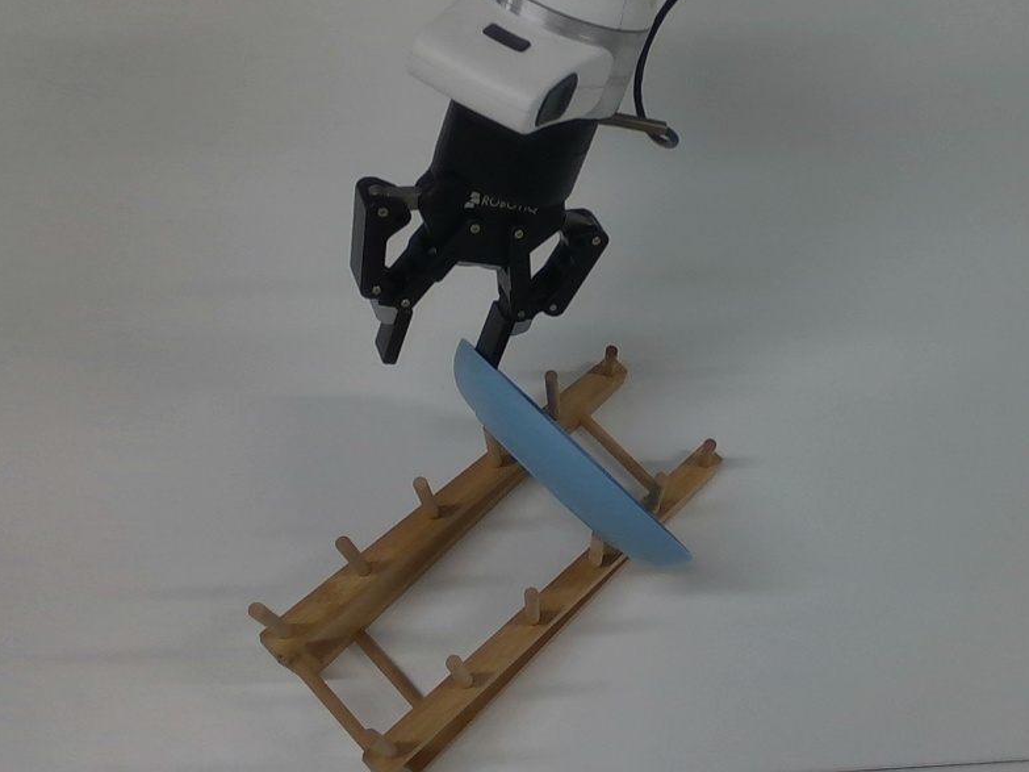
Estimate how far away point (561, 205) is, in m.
0.628
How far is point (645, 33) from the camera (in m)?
0.556
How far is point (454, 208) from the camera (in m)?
0.601
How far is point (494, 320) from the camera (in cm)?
67.2
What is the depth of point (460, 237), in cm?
60.3
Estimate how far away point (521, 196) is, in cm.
58.1
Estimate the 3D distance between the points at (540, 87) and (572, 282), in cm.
17.7
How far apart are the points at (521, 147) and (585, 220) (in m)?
0.093
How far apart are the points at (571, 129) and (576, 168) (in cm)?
2.6
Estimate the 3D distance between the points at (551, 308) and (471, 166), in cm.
11.8
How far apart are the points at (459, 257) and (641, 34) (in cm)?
15.2
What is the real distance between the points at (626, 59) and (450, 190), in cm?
11.3
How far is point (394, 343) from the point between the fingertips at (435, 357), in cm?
3.6
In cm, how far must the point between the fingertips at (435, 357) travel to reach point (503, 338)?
4.1
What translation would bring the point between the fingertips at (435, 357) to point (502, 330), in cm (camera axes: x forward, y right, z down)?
-0.5, 3.9, -1.5
